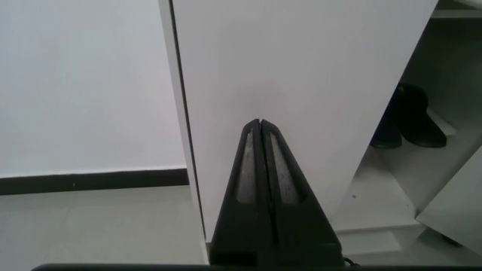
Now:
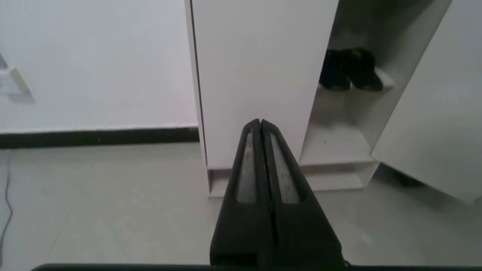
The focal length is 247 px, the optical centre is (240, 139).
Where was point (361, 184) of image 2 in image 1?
[400, 247]
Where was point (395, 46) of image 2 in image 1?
[460, 81]
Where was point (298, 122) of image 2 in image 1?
[329, 195]
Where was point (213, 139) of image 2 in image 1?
[209, 218]
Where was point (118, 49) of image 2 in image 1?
[87, 81]
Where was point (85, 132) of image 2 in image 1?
[55, 177]
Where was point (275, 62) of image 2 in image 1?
[303, 127]
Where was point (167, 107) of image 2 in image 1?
[154, 147]
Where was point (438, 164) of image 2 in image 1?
out of view
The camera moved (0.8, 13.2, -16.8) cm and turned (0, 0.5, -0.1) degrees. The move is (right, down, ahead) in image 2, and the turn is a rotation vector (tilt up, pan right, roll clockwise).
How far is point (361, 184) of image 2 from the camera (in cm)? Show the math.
Same point in image 1: (400, 247)
Lens distortion: small
With the camera's turn undone = (400, 247) rotated by (0, -0.5, 0.1) degrees = (397, 247)
Disparity in y = 247 − 184 = 63 px
Pixels from centre = 247 − 139 = 108 px
Depth = (focal length × move down − pixels from centre × move ahead) / disparity = (247 × 13.2 − 108 × (-16.8)) / 63 = (3260.4 − (-1814.4)) / 63 = 5074.8 / 63 = 80.6 cm
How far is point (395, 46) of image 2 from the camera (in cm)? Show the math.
Same point in image 1: (460, 81)
Lens distortion: small
With the camera's turn undone = (460, 81) rotated by (0, -0.5, 0.1) degrees = (456, 82)
Disparity in x = 456 − 395 = 61 px
Pixels from centre = 456 − 240 = 216 px
Depth = (focal length × move right − pixels from centre × move ahead) / disparity = (247 × 0.8 − 216 × (-16.8)) / 61 = (197.6 − (-3628.8)) / 61 = 3826.4 / 61 = 62.7 cm
